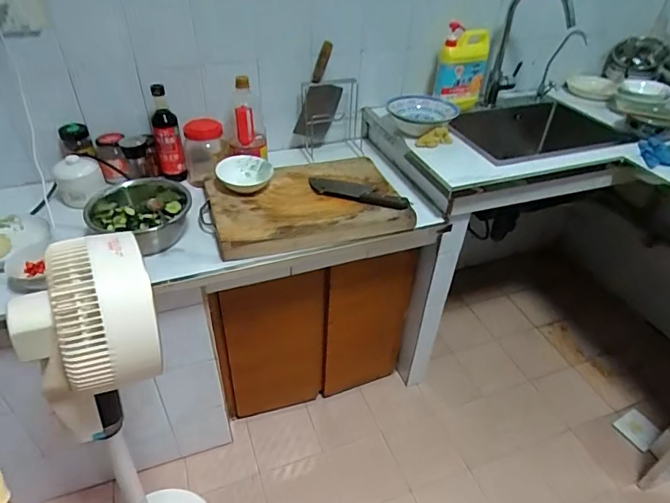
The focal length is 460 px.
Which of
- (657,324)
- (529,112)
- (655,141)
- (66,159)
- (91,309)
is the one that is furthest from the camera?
(657,324)

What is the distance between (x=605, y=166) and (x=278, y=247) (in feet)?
2.88

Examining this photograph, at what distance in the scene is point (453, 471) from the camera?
134.2 cm

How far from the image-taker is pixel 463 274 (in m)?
1.94

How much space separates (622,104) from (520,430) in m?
1.07

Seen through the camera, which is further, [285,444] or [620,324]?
[620,324]

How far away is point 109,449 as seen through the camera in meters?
1.02

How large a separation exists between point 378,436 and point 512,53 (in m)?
1.22

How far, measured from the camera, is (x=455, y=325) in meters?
1.75

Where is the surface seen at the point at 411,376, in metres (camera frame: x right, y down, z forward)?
(0.252, 0.411, 1.503)

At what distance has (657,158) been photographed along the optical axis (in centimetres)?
117.6

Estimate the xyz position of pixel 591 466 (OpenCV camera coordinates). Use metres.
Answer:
(0.771, 0.646, 1.370)

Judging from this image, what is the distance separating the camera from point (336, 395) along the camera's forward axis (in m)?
1.49

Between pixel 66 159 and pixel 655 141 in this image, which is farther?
pixel 655 141

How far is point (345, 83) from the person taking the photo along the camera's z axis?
1194 millimetres

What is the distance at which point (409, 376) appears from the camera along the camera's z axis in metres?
1.50

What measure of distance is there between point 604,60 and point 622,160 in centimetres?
63.8

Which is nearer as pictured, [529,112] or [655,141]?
[655,141]

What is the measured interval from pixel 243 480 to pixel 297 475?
15.2 centimetres

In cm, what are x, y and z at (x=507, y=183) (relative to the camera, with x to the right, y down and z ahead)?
(41.4, -16.3, 109.5)

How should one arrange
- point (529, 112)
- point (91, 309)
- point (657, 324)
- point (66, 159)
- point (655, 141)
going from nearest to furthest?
1. point (91, 309)
2. point (66, 159)
3. point (655, 141)
4. point (529, 112)
5. point (657, 324)

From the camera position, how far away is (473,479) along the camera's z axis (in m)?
1.32

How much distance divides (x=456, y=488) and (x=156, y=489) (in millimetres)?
845
